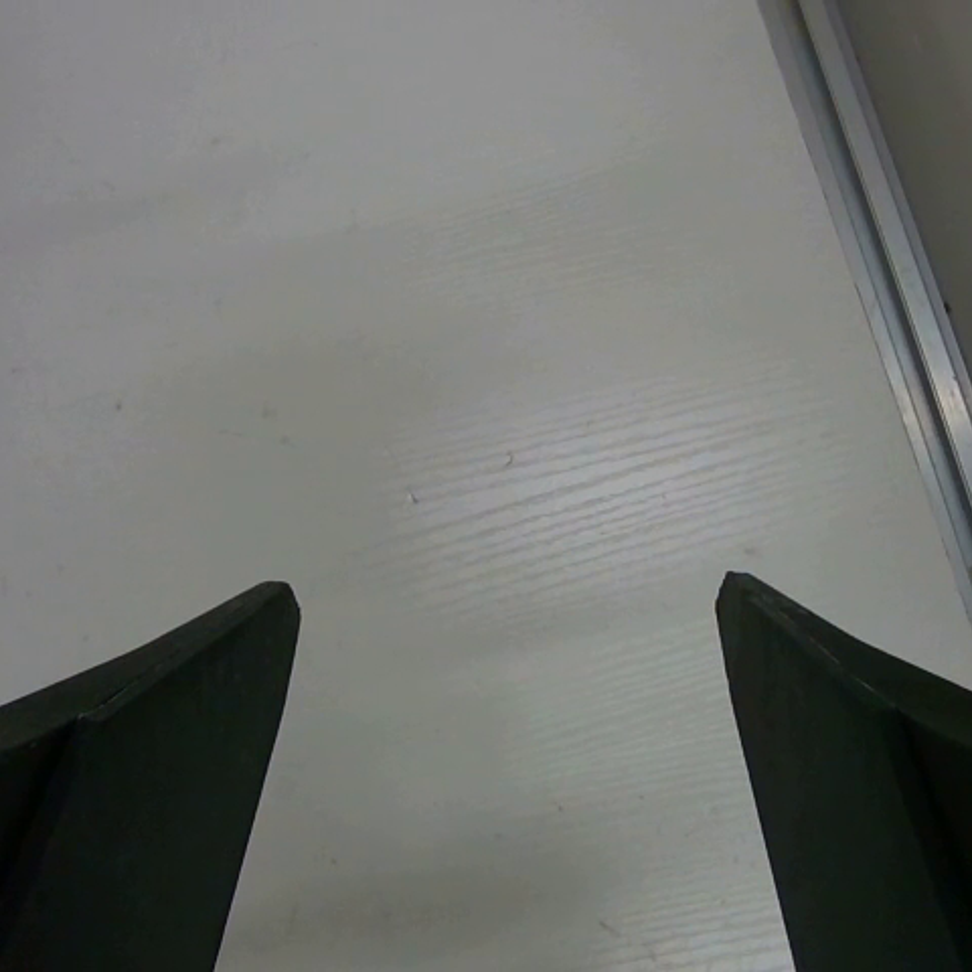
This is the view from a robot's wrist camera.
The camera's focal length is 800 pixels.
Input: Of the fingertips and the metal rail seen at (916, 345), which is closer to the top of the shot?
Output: the metal rail seen at (916, 345)
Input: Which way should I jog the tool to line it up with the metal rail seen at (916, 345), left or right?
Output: right
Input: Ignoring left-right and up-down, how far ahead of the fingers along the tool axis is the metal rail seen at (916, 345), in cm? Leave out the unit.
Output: 16.1
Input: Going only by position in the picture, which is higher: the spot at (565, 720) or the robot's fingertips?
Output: the robot's fingertips
